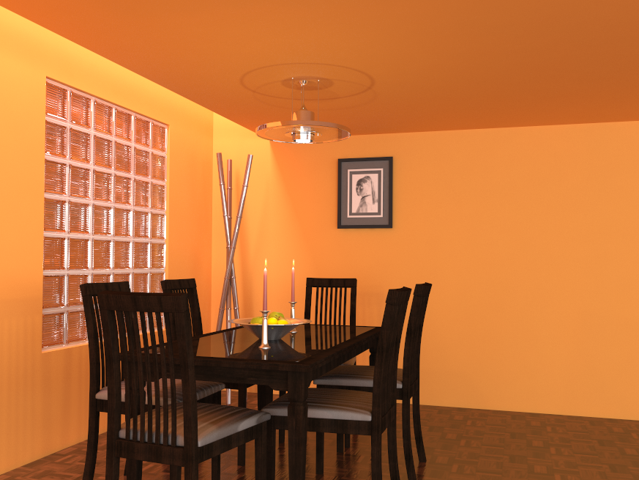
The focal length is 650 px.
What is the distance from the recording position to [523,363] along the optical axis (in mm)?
3881

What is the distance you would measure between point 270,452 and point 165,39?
1.54 metres

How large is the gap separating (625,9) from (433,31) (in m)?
0.62

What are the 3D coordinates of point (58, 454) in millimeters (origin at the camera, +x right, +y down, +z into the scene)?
(-1188, 978, 2942)

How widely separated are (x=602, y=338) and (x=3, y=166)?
3.26 m

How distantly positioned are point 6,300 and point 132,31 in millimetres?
1230

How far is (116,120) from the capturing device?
136 inches

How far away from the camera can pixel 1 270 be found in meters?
2.67

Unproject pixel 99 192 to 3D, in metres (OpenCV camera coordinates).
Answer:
(-1.13, -0.24, 3.34)

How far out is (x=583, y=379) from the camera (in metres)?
3.78

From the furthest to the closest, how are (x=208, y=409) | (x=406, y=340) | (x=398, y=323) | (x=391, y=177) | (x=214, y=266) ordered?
(x=214, y=266), (x=391, y=177), (x=406, y=340), (x=398, y=323), (x=208, y=409)

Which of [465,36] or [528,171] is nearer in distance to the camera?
[465,36]

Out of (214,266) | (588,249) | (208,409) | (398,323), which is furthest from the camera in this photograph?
(214,266)

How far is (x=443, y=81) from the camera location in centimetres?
298

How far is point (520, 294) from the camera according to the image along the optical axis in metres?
3.90

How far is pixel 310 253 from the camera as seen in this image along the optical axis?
430cm

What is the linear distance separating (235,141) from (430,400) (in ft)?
7.07

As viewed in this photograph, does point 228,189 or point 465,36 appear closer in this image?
point 465,36

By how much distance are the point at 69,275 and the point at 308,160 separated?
1802 mm

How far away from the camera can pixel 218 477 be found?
2.57m

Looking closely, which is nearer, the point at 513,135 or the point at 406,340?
the point at 406,340

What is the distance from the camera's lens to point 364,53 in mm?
2590

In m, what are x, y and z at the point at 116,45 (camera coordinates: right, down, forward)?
(-0.78, -0.75, 2.51)
